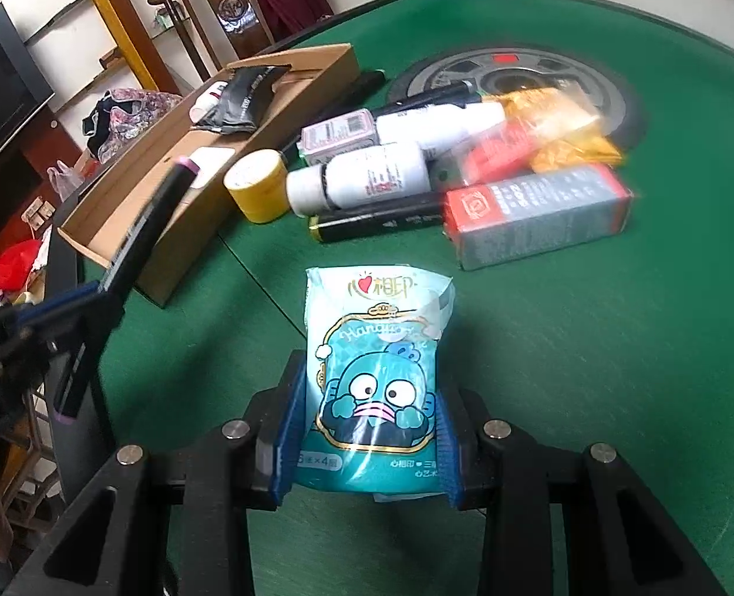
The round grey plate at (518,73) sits 25 cm from the camera.
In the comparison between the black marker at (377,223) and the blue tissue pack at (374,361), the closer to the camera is the blue tissue pack.
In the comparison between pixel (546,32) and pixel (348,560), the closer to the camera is pixel (348,560).
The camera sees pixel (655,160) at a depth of 17 cm.
